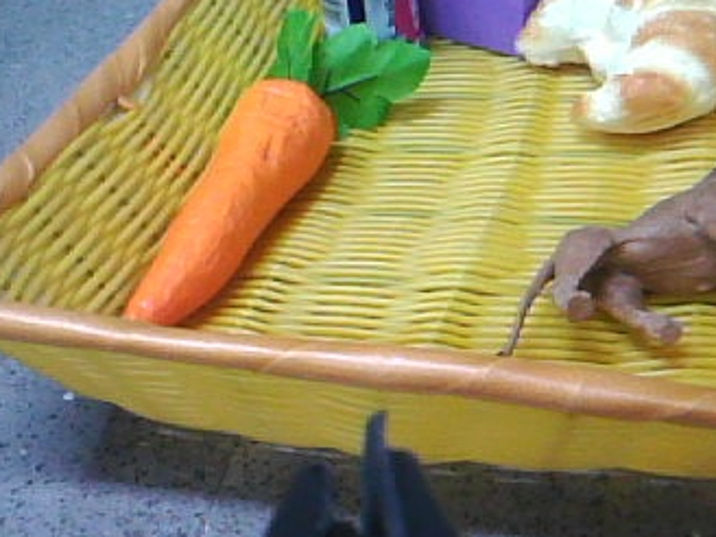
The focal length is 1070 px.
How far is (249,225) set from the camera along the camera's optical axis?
1.234 ft

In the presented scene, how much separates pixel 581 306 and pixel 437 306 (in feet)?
0.170

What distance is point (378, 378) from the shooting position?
25.2 centimetres

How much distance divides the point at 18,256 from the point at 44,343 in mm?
64

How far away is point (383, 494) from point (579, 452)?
0.190 metres

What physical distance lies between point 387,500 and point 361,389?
157mm

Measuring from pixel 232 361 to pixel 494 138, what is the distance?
0.723 feet

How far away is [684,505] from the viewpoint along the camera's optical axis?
303mm

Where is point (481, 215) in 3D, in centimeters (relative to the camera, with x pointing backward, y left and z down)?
(-40.3, -4.6, -2.0)

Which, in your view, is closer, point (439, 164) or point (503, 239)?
point (503, 239)

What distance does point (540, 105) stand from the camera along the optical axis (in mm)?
464

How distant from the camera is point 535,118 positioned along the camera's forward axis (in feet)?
1.498

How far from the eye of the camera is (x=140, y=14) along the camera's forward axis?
1.959 feet

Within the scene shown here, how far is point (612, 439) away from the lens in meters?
0.267

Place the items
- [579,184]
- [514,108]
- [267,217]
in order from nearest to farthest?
1. [267,217]
2. [579,184]
3. [514,108]

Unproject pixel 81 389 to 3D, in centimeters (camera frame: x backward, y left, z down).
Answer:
(-30.8, 7.9, 3.5)

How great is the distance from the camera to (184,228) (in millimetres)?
363

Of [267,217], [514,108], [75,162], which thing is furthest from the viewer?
[514,108]

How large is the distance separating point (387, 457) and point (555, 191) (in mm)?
314

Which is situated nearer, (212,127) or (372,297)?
(372,297)

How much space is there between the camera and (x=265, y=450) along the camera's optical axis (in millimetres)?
329

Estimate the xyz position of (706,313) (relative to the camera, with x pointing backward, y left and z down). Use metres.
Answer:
(-0.346, -0.111, 0.014)

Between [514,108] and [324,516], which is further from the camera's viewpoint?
[514,108]
